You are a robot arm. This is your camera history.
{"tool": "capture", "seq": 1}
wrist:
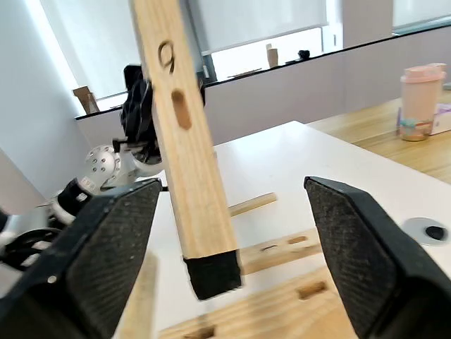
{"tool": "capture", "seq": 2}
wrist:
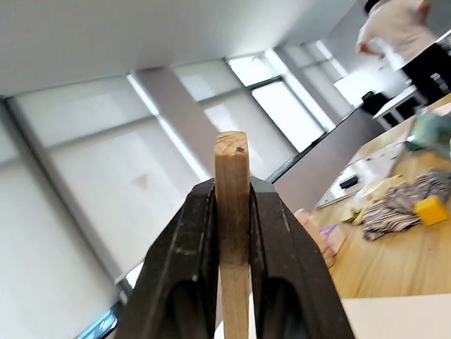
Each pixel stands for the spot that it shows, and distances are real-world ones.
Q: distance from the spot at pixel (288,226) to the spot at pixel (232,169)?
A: 1.1in
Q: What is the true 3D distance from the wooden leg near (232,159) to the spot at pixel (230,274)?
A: 2.0in
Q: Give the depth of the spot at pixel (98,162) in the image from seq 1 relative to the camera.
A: 12.4in
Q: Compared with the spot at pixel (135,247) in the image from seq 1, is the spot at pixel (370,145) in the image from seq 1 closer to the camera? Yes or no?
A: No
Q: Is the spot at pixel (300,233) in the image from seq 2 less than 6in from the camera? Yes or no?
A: Yes
